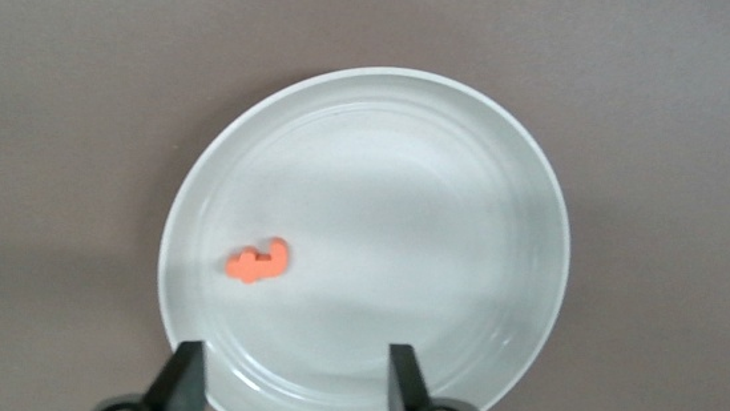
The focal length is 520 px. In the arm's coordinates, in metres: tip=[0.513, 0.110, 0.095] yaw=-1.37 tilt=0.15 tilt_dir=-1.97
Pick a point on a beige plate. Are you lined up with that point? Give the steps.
Beige plate: pixel (436, 194)
Where the gripper would land: (285, 268)
Offset right in the image ≈ 0.077 m
Offset up in the image ≈ 0.032 m
Image right, in the arm's axes = (cos(yaw), sin(yaw)) = (cos(-1.37), sin(-1.37)) = (0.199, -0.980)
Image up, in the arm's axes = (-sin(yaw), cos(yaw)) = (0.980, 0.199)
Move = offset right × image right + offset up × image up = 0.077 × (0.199, -0.980) + 0.032 × (0.980, 0.199) = (0.047, -0.069) m
New position = tip + move = (0.513, 0.110) + (0.047, -0.069) = (0.560, 0.041) m
Length of the move = √(0.047² + (-0.069)²) = 0.083 m
Lined up (within 0.02 m)? 0.083 ≥ 0.02, so no
